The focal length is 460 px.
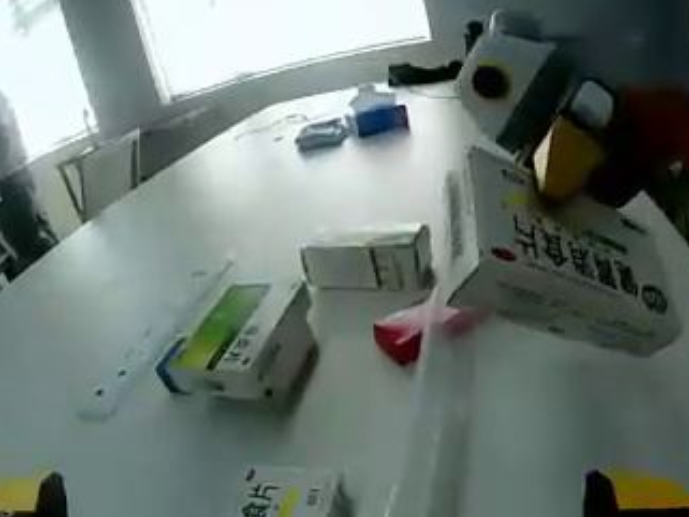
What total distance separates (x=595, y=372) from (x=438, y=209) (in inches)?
13.94

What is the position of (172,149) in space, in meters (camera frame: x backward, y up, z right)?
(-2.516, 0.653, -1.013)

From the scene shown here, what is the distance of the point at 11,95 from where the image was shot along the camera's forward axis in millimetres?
3086

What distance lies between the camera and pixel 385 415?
12.50 inches

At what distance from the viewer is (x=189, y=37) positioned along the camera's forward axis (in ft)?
8.451

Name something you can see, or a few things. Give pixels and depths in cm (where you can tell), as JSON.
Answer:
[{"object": "red packet", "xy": [408, 333], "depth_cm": 35.8}, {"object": "clear plastic tray", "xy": [432, 442]}, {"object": "small white box", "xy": [363, 256], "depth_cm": 44.9}, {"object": "counter", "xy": [86, 473], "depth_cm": 31.2}]

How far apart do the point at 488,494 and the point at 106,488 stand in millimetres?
287

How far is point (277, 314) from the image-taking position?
0.361 metres

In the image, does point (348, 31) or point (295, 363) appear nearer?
point (295, 363)

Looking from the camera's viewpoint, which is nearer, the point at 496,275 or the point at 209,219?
the point at 496,275

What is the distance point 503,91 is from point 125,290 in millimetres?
570

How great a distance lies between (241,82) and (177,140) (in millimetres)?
537

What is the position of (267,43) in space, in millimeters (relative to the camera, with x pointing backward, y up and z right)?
(-2504, 1293, -457)

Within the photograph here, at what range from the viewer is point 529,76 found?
0.846ft

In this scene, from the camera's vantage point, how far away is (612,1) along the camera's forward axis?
1.802m

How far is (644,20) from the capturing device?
178.7 cm

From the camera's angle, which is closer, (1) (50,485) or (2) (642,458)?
(1) (50,485)

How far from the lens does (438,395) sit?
0.322 metres
